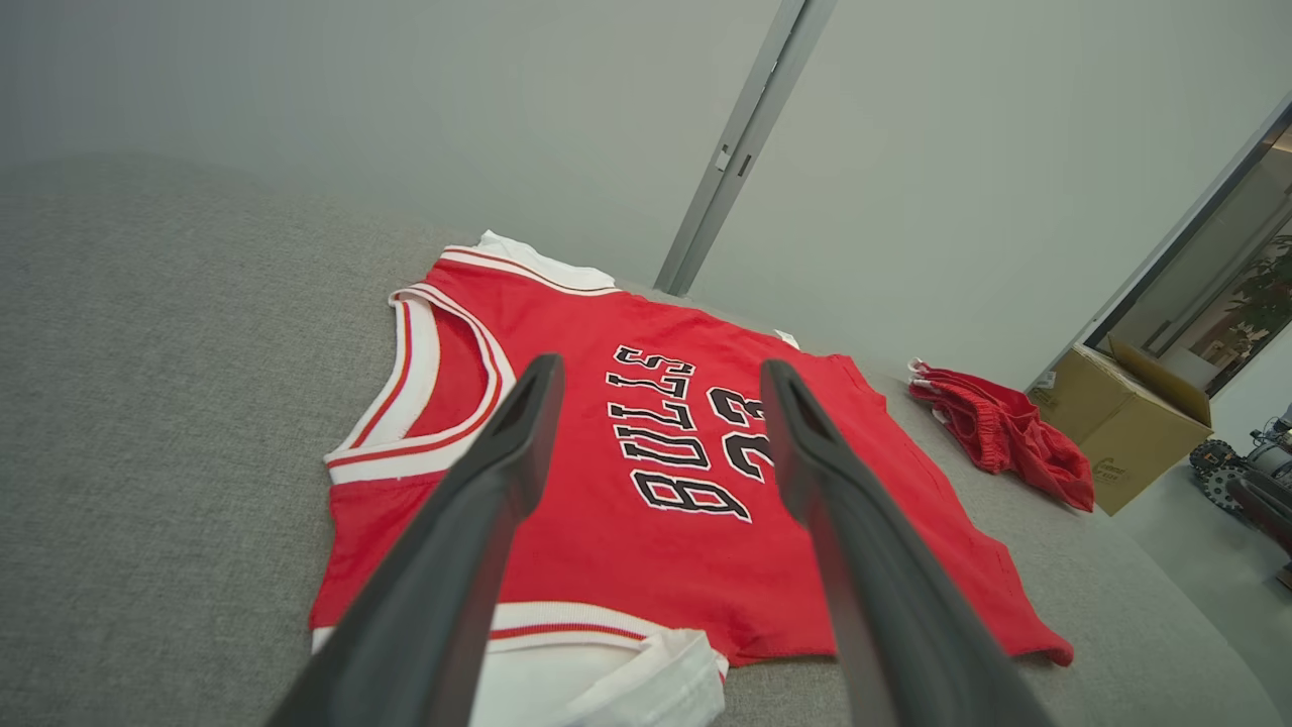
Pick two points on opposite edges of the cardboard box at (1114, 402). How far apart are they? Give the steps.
Physical size ≈ 32.9 cm
Endpoints: (1072, 349), (1167, 469)
Size in the image = √((1167 − 1072)² + (469 − 349)²) = 153 px
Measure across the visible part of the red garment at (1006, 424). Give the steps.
Physical size ≈ 7.7 cm
Endpoints: (988, 470), (1020, 393)
Size in the image = √((1020 − 988)² + (470 − 393)²) = 83 px
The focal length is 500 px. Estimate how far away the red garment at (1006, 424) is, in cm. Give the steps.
Distance from the camera = focal length × physical size / size in the image = 500 × 7.7 / 83 = 46.4 cm
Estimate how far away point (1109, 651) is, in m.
0.308
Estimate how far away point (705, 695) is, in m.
0.162
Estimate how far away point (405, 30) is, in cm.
53.5
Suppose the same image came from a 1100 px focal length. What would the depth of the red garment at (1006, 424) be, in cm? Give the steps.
Distance from the camera = focal length × physical size / size in the image = 1100 × 7.7 / 83 = 102.0 cm
